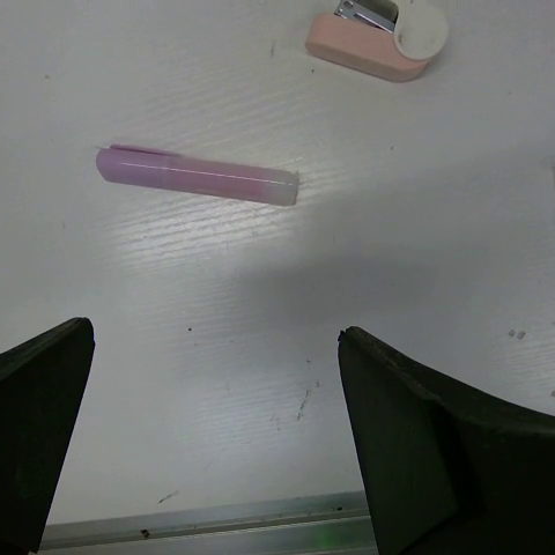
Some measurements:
Measured across, the lilac pen comes to 2.0 cm.
Seen from the camera, the lilac pen lies at a depth of 26.0 cm.
The longest side of the lilac pen is approximately 11.8 cm.
